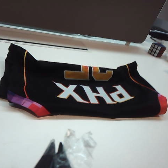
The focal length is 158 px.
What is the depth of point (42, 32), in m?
0.738
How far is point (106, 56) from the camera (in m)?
0.696
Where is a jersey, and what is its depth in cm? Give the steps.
Location: (80, 91)
Opposite edges: (2, 77), (167, 101)
Span in pixels = sqrt((167 - 2)**2 + (101 - 77)**2) = 167 px
Physical span ~ 42.1 cm
Distance = focal length * physical span / span in pixels = 158 * 42.1 / 167 = 39.8 cm
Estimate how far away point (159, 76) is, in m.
0.660
